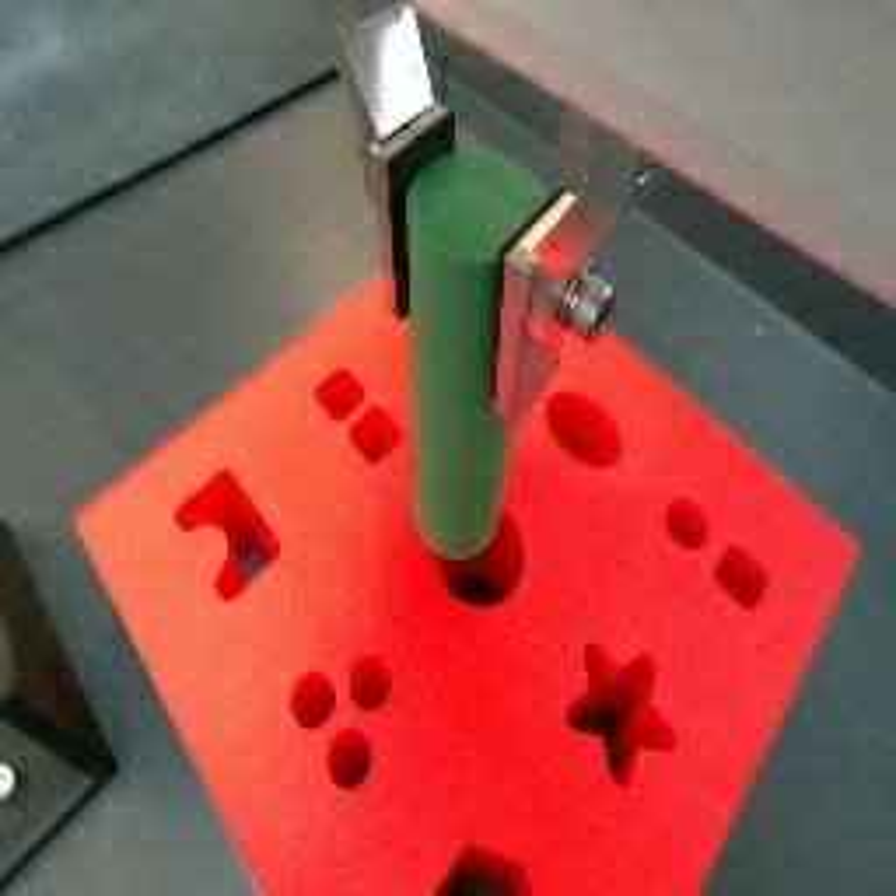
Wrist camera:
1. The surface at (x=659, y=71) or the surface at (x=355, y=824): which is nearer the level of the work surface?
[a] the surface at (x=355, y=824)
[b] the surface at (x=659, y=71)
a
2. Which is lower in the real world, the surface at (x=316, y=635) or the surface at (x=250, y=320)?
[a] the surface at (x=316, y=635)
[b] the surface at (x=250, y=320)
b
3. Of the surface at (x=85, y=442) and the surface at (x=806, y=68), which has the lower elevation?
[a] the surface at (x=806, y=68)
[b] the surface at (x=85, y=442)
b
